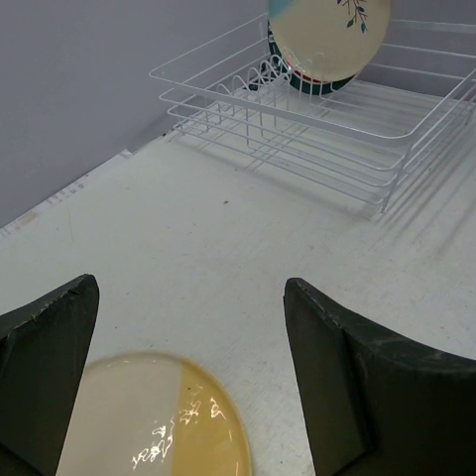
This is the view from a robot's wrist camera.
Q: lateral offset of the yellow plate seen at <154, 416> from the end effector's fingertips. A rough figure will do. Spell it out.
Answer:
Four centimetres left.
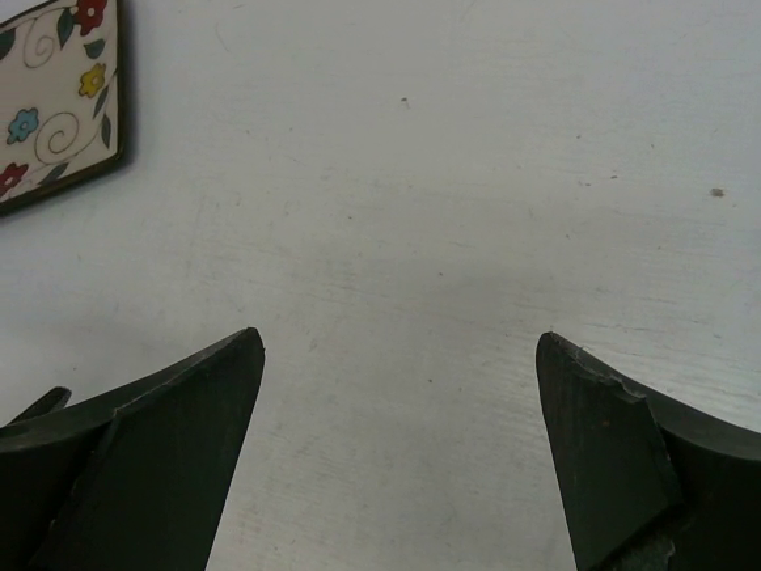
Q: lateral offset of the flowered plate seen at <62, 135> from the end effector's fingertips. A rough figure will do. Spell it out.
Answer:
Thirty centimetres left.
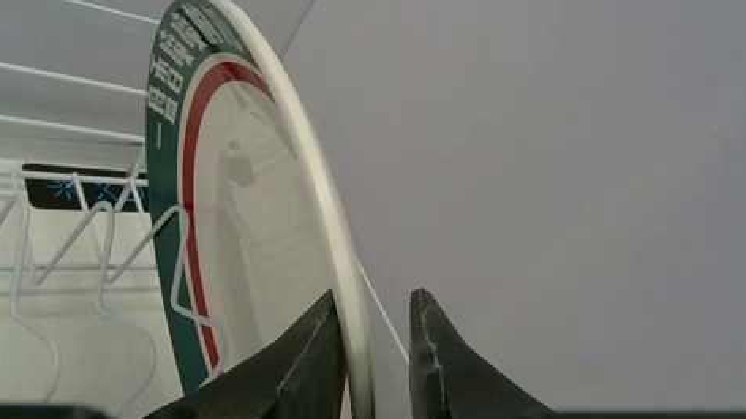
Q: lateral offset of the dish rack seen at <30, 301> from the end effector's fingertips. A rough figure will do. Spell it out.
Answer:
Seventeen centimetres left.
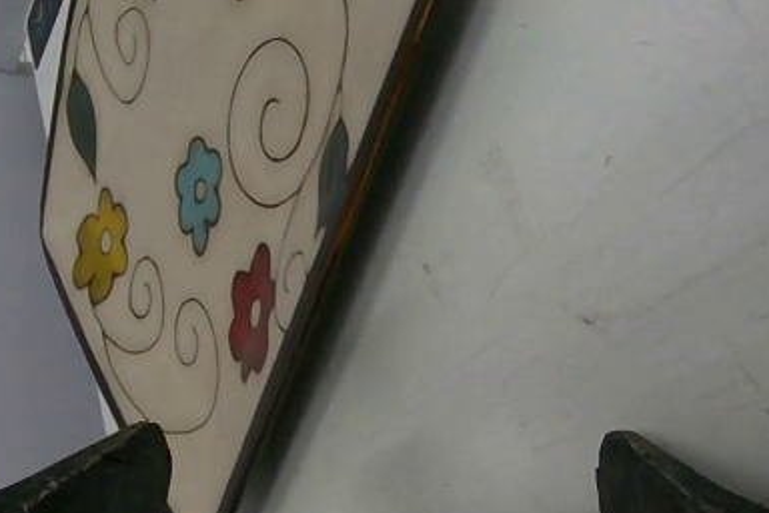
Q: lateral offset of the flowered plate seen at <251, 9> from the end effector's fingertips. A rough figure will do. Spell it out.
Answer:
Four centimetres left.
